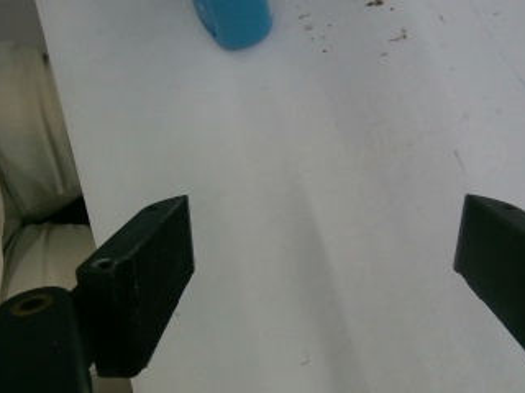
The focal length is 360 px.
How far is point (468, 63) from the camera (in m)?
0.243
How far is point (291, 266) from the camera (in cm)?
21.7
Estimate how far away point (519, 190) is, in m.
0.222
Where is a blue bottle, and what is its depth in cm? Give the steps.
Position in the image: (237, 20)
Edge pixels: (204, 24), (271, 24)
Span in pixels = 271 - 204 = 67 px
Physical span ≈ 4.5 cm
Depth = focal length * physical span / span in pixels = 360 * 4.5 / 67 = 24.2 cm
